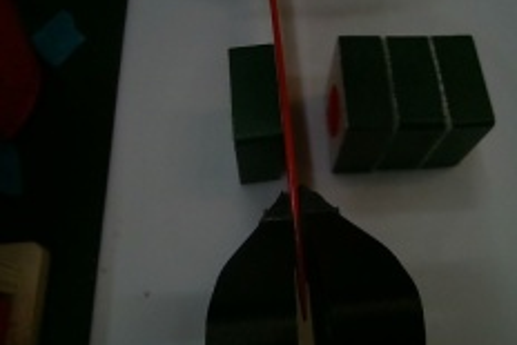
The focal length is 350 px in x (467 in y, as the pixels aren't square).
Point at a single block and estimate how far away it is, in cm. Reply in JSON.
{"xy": [264, 112], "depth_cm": 14.6}
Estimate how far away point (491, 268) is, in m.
0.17
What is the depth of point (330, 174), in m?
0.18
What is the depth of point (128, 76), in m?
0.20
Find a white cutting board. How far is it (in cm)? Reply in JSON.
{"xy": [179, 1], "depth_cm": 21.4}
